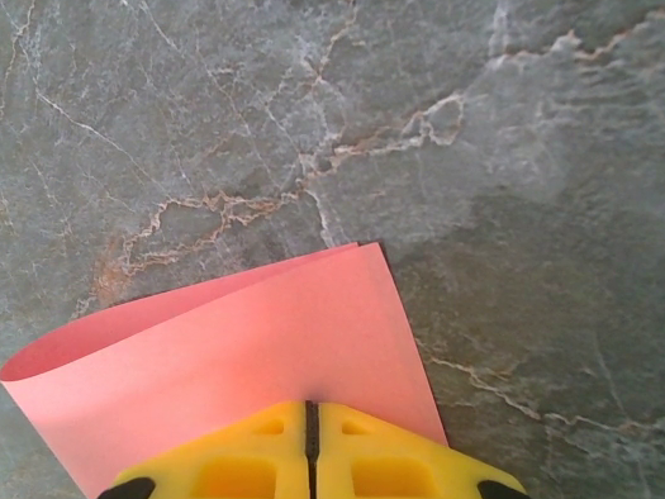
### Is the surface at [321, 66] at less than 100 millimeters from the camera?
Yes.

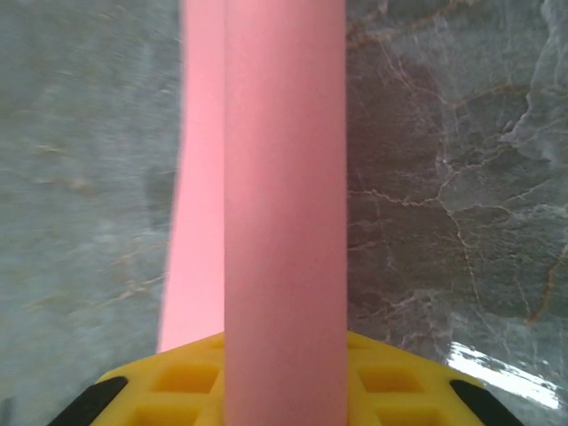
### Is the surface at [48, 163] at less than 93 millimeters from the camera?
No.

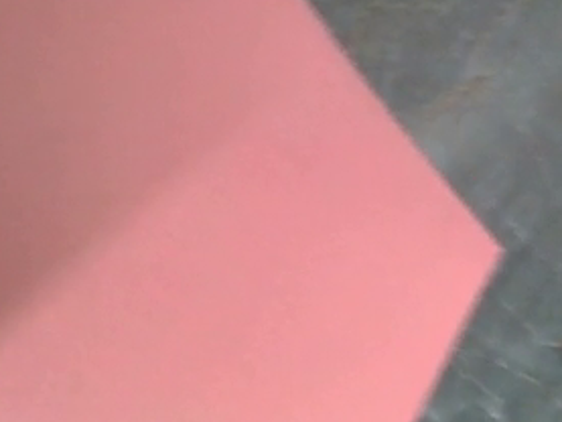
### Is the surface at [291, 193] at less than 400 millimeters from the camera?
Yes.

